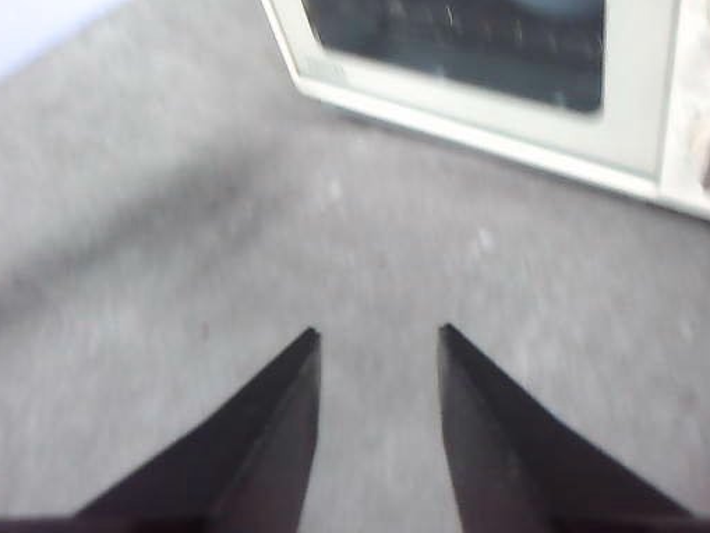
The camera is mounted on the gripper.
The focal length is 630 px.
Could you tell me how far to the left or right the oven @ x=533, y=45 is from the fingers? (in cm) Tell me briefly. I'd say 8.6 cm to the right.
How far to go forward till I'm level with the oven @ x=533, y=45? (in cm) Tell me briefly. Still 24.8 cm.
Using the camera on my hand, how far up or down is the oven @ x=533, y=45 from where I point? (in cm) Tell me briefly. The oven @ x=533, y=45 is 2.4 cm up.
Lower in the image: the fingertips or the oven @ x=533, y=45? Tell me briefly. The fingertips are lower in the image.
